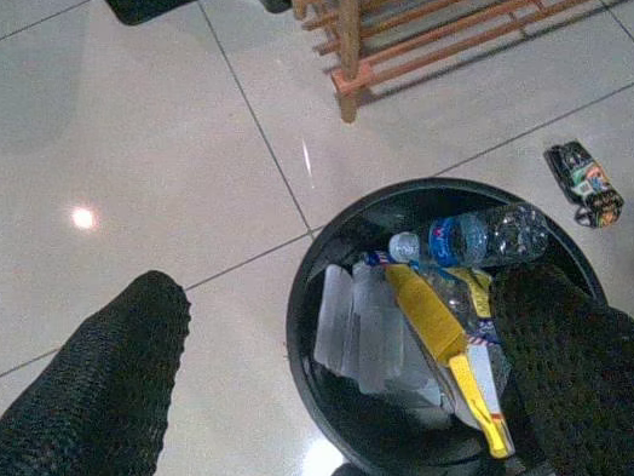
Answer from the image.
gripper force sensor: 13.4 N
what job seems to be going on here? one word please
cleaning
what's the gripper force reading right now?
13.4 N
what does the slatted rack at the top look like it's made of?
wood
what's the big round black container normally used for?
it's normally used for holding trash or recycling.
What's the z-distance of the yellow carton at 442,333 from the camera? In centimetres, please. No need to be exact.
~43 centimetres.
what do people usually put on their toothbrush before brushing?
toothpaste
